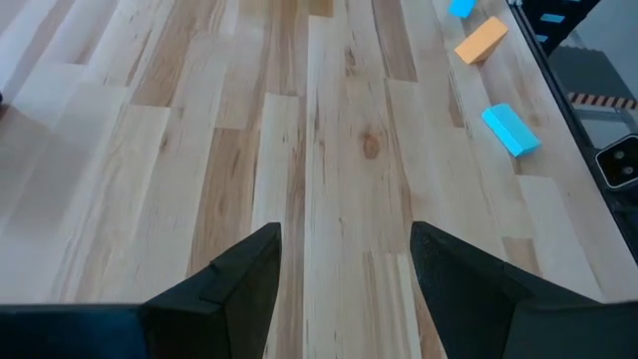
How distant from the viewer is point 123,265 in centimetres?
23.5

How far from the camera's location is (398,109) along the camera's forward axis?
35.7 cm

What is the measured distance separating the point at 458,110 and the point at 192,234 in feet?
1.016

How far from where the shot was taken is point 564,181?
341 mm

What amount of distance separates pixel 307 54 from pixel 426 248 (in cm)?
33.5

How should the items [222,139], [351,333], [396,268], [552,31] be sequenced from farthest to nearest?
[552,31], [222,139], [396,268], [351,333]

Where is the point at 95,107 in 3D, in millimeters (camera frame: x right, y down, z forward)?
(-211, -70, 299)

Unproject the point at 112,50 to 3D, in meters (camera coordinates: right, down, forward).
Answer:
(-0.220, -0.139, 0.336)

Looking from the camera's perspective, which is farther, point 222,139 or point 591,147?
point 591,147

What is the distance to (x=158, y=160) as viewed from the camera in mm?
282

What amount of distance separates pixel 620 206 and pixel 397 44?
30.4 cm

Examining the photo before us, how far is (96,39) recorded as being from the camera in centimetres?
34.0

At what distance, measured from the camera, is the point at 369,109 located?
35.0 centimetres

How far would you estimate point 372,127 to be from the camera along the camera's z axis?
1.109 ft

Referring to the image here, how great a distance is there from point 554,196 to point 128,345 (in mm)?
393

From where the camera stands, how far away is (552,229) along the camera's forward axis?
0.308m

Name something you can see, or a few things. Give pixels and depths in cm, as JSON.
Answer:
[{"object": "orange block", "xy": [481, 40], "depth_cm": 40.7}, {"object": "teal block", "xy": [510, 130], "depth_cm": 34.8}]

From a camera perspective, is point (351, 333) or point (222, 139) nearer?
point (351, 333)
